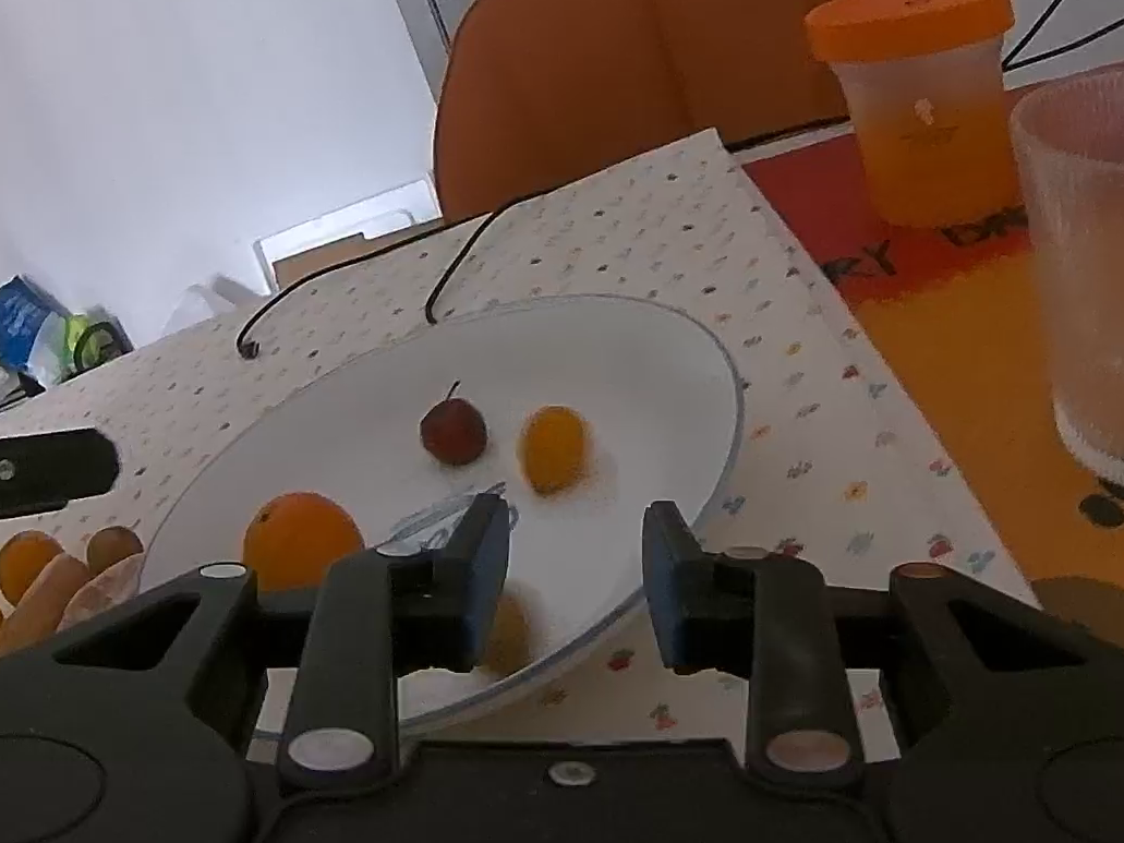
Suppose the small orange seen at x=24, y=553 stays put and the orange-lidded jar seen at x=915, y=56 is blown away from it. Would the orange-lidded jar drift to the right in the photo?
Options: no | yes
yes
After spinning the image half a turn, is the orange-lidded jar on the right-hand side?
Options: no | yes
no
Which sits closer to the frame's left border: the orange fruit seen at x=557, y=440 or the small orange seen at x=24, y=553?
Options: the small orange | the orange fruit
the small orange
